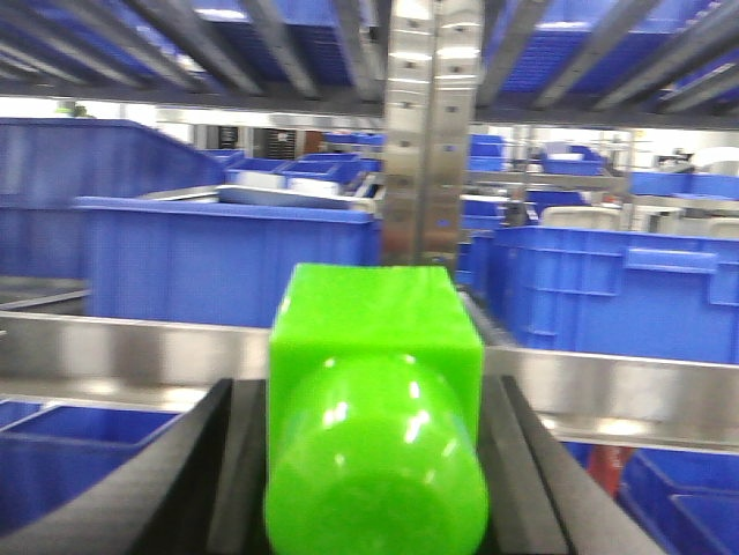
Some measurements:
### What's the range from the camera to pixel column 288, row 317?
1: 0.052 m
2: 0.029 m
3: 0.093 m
3

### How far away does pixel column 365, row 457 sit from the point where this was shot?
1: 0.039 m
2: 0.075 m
2

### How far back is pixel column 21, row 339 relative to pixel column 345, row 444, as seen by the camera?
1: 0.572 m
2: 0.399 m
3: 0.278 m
1

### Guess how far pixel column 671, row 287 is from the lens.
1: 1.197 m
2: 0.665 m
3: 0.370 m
2

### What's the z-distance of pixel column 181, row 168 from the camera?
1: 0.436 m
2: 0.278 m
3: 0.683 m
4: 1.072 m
4

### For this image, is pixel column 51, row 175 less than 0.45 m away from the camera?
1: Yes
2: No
2

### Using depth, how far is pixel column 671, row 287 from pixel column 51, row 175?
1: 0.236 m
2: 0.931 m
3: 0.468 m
2

